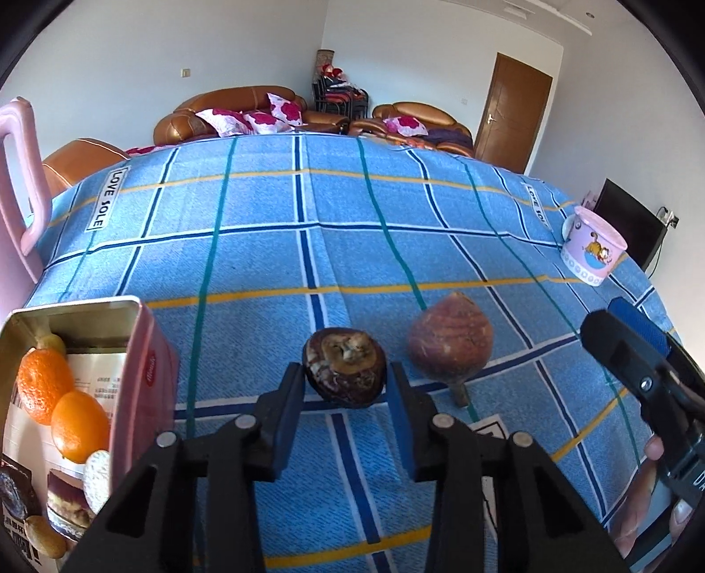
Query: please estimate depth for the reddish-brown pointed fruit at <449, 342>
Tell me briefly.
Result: I'd estimate 0.122 m.
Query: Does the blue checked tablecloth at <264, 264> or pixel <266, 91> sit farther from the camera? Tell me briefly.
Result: Pixel <266, 91> is farther.
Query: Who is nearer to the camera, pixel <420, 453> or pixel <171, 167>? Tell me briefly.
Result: Pixel <420, 453> is in front.
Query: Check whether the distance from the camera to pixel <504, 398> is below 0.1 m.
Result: No
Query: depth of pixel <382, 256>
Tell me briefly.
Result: Looks like 0.228 m.
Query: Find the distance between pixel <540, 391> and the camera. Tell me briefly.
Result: About 0.148 m from the camera.
